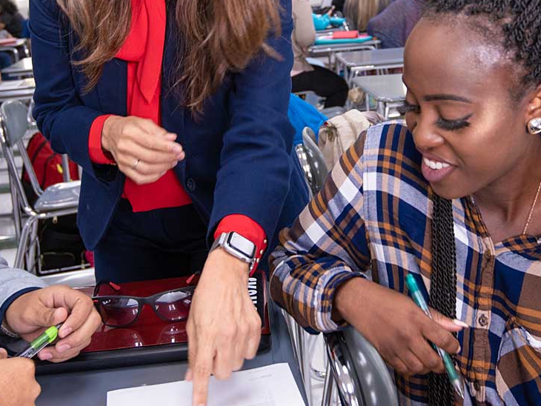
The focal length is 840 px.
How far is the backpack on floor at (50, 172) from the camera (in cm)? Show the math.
Edges: (33, 133), (58, 184)
True span ≈ 24.1 cm
Span in the image = √((58 − 33)² + (184 − 133)²) = 57 px
Distance from the camera = focal length × true span ÷ span in the image = 840 × 24.1 ÷ 57 = 355.2 cm
